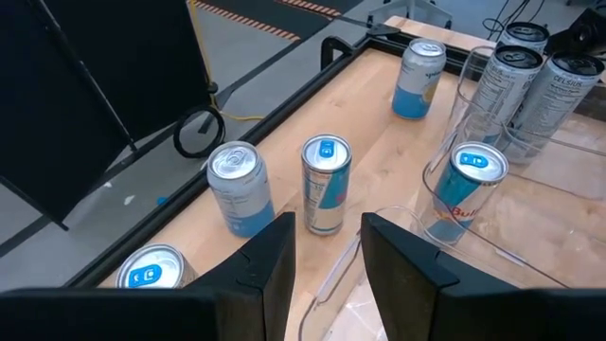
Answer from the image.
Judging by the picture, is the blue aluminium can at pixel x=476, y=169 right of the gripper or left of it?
right

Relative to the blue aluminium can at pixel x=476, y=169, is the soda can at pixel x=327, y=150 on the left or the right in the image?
left

